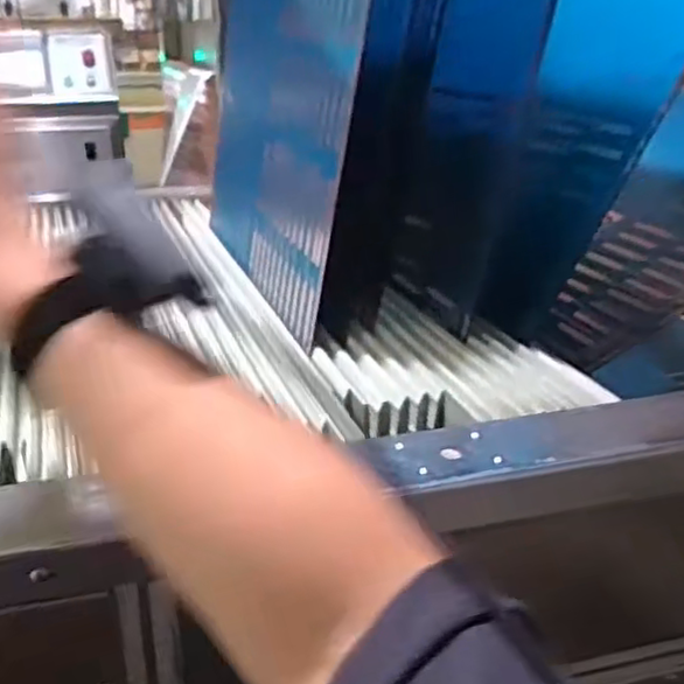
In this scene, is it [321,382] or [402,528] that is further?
[321,382]

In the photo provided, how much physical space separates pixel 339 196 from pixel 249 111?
0.28m

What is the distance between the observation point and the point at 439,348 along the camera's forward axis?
0.62 m

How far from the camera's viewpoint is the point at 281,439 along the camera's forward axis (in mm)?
295

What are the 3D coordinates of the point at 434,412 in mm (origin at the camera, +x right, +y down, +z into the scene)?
(66, 51, 553)

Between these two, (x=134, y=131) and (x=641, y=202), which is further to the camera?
(x=134, y=131)

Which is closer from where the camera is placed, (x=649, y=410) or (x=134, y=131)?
(x=649, y=410)

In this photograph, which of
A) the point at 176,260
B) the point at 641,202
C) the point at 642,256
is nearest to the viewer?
the point at 176,260

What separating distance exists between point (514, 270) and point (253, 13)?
0.38 metres

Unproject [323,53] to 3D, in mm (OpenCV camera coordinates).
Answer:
(-15, -216, 604)

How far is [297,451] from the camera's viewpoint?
0.29 meters

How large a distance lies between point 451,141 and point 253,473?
0.48 m

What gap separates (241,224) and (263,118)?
11.3 cm

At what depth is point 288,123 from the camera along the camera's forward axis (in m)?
0.69

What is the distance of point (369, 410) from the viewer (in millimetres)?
532

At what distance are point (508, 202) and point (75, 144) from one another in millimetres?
2056

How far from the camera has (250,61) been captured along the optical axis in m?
0.82

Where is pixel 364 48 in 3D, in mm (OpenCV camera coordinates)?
(14, -197, 545)

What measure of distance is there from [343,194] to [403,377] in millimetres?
142

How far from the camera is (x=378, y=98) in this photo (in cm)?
56.8

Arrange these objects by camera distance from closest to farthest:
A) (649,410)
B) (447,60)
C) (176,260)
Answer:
(176,260) → (649,410) → (447,60)

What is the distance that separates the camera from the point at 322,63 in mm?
607

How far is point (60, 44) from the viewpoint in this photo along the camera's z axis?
7.668 ft
